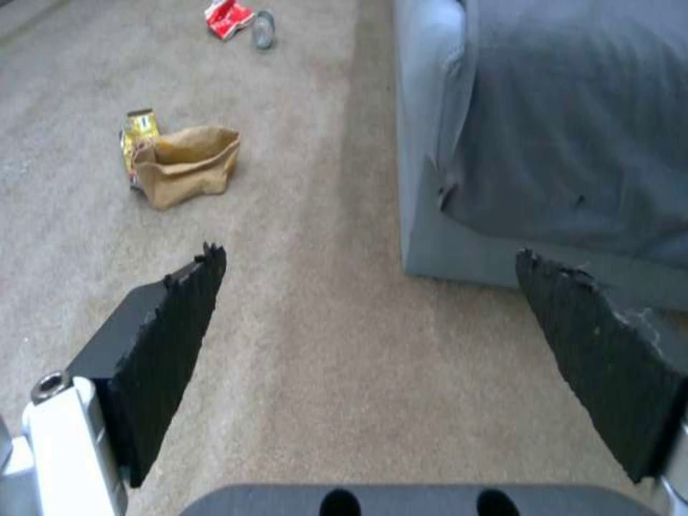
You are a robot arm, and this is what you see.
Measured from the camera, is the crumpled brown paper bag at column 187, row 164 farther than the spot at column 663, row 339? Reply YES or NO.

YES

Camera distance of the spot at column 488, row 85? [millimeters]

319 millimeters

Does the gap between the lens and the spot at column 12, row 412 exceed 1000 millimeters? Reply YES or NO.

NO

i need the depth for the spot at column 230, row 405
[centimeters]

42.9 centimeters

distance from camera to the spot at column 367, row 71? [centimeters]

95.2 centimeters

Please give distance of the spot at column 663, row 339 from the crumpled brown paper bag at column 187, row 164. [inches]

26.2 inches

